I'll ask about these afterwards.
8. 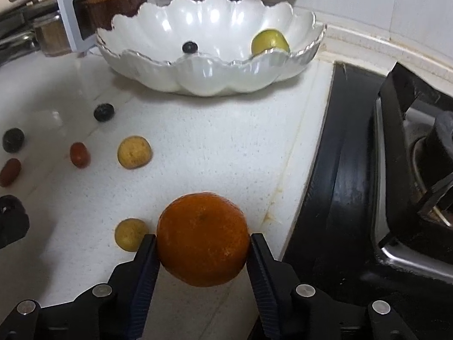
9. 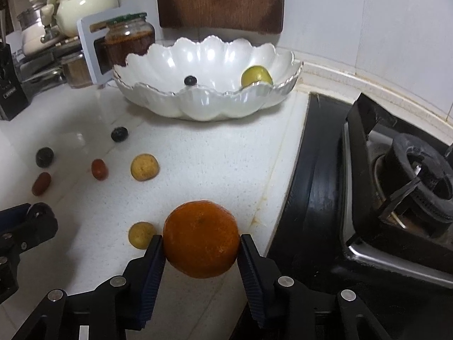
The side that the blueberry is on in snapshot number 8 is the left.
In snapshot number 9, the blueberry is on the left.
